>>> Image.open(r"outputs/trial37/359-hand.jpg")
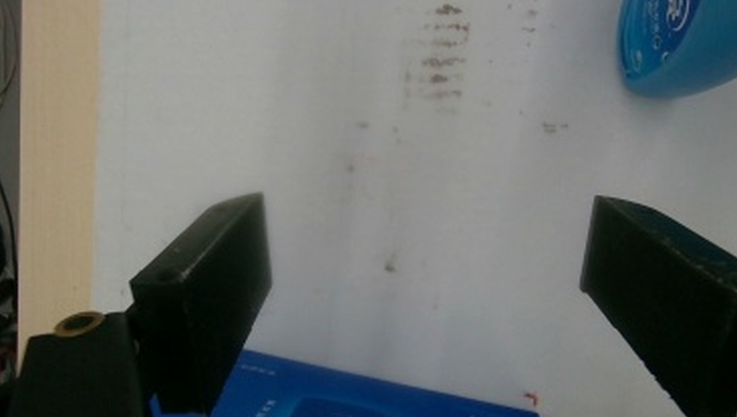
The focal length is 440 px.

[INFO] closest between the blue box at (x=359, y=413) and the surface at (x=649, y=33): the surface at (x=649, y=33)
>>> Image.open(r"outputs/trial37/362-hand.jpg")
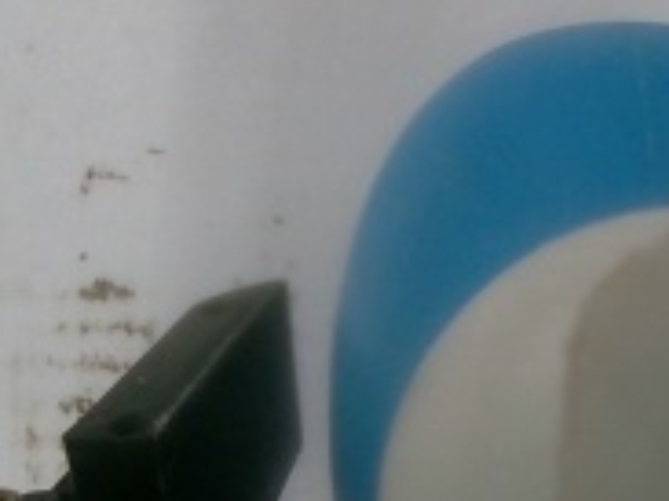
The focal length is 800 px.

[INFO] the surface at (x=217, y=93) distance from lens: 24.1 centimeters
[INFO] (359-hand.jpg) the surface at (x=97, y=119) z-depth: 35.2 centimeters
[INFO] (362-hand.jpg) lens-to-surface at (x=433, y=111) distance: 22.3 centimeters
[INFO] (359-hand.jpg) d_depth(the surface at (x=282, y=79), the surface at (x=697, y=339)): 24.7 centimeters
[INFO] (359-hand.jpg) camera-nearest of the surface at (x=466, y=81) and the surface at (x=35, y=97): the surface at (x=466, y=81)
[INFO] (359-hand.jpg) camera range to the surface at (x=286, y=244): 32.8 centimeters
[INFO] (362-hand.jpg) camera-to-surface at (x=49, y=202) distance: 25.3 centimeters
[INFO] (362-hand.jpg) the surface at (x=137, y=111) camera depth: 24.7 centimeters
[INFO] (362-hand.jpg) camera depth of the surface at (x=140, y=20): 24.7 centimeters
